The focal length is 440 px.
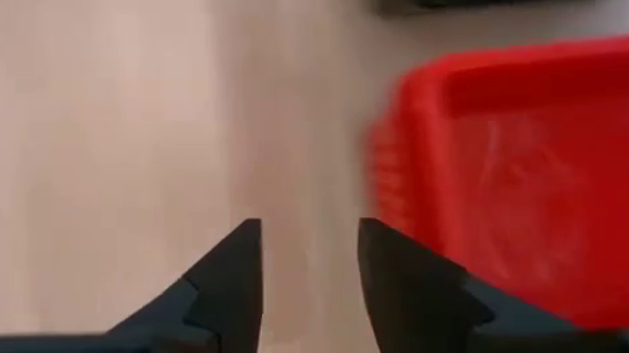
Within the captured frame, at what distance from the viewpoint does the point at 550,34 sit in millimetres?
408

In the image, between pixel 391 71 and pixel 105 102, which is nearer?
pixel 105 102

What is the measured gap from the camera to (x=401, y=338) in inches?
3.23

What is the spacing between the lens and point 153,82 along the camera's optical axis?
297 millimetres

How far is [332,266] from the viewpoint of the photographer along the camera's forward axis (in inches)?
13.45

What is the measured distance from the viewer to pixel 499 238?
35.0cm

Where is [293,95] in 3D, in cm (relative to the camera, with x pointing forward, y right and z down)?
(33.1, -1.7, -6.2)

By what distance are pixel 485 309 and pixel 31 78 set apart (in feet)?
1.01

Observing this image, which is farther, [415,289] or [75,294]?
[75,294]

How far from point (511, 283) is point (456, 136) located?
121mm

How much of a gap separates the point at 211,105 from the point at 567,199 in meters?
0.29

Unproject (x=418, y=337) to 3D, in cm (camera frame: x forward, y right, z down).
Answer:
(7.5, 1.7, 2.7)

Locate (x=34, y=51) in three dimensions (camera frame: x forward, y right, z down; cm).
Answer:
(27.1, -18.8, -8.4)

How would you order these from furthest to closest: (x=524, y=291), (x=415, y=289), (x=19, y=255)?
(x=524, y=291) → (x=19, y=255) → (x=415, y=289)

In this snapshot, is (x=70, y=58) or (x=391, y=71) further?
(x=391, y=71)

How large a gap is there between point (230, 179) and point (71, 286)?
0.428 ft

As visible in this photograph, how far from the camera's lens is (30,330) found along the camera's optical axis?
270 mm

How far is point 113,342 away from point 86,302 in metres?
0.29

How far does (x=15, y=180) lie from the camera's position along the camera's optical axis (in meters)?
0.27

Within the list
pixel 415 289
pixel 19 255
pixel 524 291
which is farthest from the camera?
pixel 524 291

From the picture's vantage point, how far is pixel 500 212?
352 mm

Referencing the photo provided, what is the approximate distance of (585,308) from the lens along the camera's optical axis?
0.36 m

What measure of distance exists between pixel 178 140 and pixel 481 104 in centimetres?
22.7
